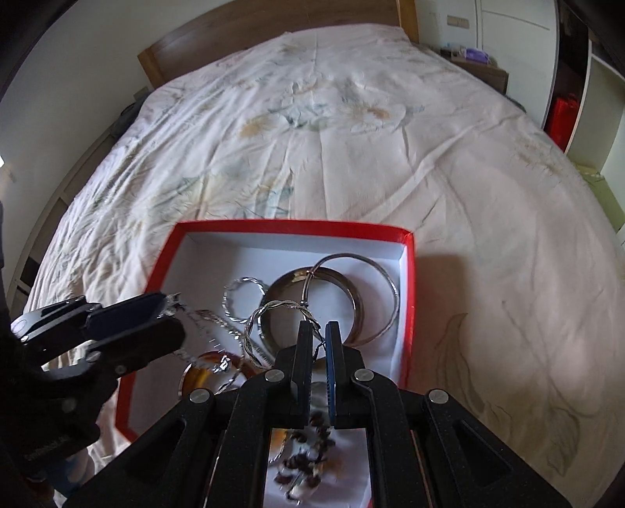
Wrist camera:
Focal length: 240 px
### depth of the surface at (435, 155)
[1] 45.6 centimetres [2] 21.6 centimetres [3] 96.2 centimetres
[2]

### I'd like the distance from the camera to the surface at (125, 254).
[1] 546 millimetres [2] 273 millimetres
[2]

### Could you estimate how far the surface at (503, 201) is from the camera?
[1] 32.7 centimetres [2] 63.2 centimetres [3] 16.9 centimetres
[3]

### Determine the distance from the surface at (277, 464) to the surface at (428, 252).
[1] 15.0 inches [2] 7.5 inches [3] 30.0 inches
[2]

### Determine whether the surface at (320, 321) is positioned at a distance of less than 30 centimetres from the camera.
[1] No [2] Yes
[2]

